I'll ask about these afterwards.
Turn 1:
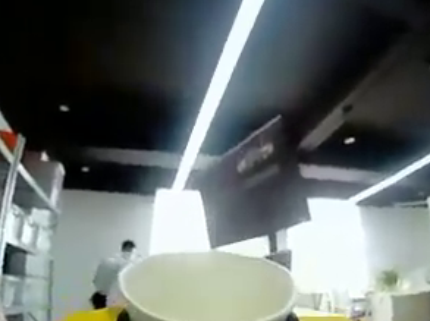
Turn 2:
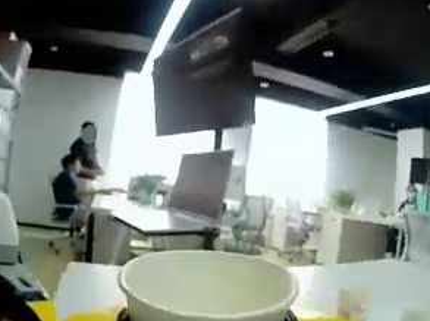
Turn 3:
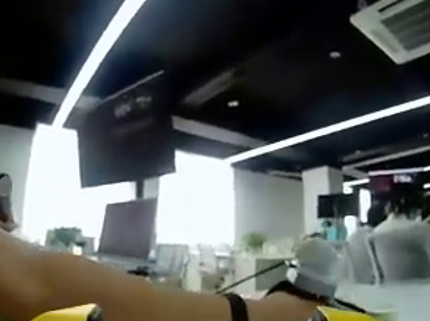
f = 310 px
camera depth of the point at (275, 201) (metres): 6.87
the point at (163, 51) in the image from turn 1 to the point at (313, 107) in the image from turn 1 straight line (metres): 1.98
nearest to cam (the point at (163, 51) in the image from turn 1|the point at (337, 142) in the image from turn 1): point at (163, 51) in the image from turn 1
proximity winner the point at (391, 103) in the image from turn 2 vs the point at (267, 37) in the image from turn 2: point at (267, 37) in the image from turn 2
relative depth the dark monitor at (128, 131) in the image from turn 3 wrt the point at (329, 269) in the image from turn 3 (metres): 0.79
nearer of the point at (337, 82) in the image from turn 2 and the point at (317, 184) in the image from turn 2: point at (337, 82) in the image from turn 2
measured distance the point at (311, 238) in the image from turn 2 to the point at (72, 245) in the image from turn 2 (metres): 3.47
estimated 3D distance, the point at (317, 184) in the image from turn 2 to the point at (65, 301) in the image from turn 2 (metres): 6.00
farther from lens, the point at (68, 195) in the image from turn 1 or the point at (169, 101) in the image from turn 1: point at (68, 195) in the image from turn 1
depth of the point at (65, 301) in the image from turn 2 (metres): 0.49
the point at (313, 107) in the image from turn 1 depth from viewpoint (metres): 3.74
